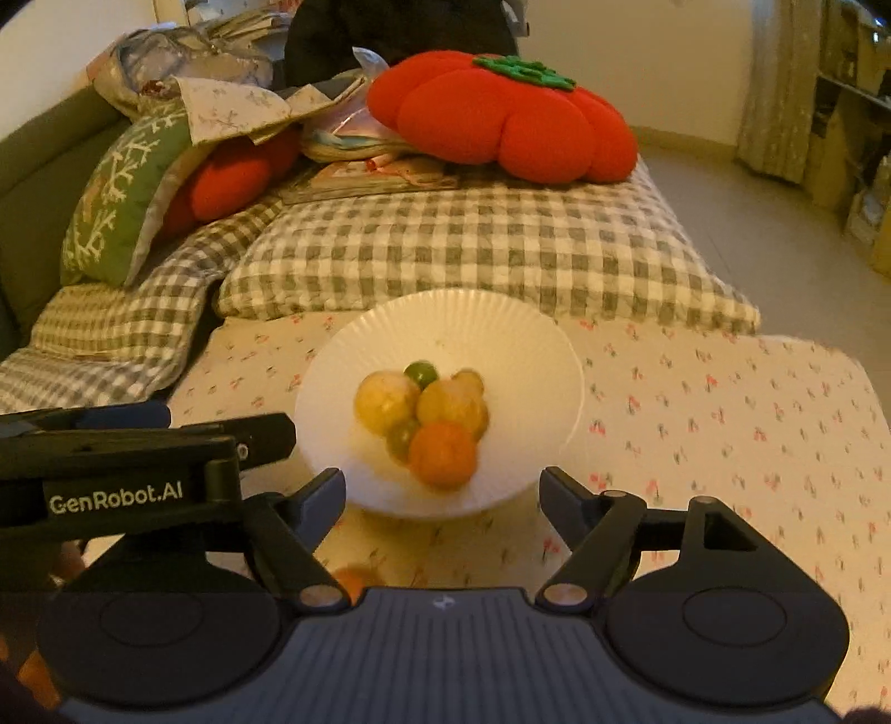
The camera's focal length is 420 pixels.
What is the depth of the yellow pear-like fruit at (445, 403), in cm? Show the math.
True span ≈ 4.7 cm
Opposite edges: (420, 397), (488, 415)
Span in the image = sqrt((488 - 420)^2 + (415 - 397)^2) = 70 px
Distance = focal length * true span / span in the image = 420 * 4.7 / 70 = 28.2 cm
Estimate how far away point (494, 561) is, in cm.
24.8
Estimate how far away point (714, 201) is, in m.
1.335
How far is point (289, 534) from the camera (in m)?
0.075
